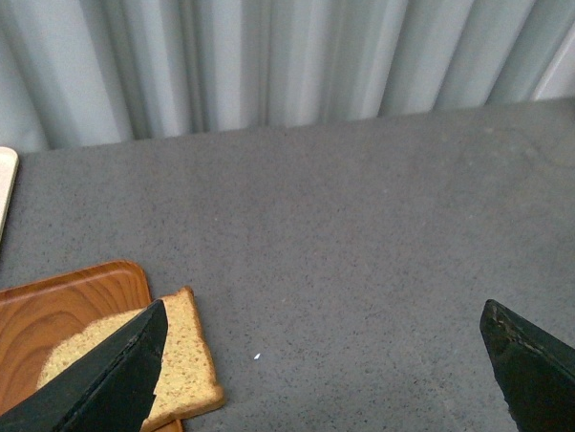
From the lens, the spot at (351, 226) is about 498 mm away.
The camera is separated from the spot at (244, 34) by 556 mm.
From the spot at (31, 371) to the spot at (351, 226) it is 374 mm.
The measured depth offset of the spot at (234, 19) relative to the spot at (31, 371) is 209 mm.
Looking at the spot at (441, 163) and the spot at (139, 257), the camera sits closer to the spot at (139, 257).
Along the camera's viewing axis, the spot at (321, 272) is 439 mm out.
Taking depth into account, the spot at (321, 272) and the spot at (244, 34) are 364 mm apart.
